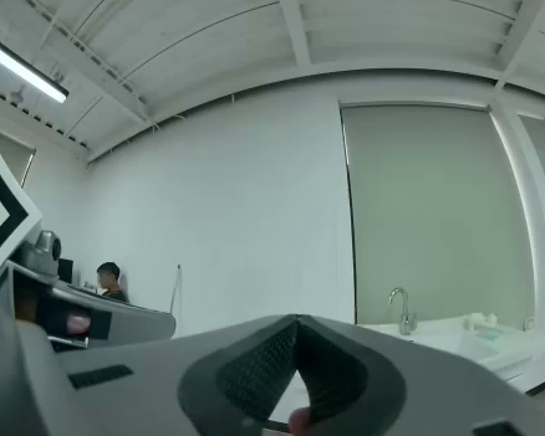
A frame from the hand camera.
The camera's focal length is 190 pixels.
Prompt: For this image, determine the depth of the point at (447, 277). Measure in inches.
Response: about 34.6 in

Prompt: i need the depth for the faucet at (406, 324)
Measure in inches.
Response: about 27.8 in

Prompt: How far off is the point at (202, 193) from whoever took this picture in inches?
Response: about 58.0 in

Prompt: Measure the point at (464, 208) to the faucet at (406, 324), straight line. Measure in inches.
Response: about 38.2 in

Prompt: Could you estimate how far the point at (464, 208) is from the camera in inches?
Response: about 36.5 in

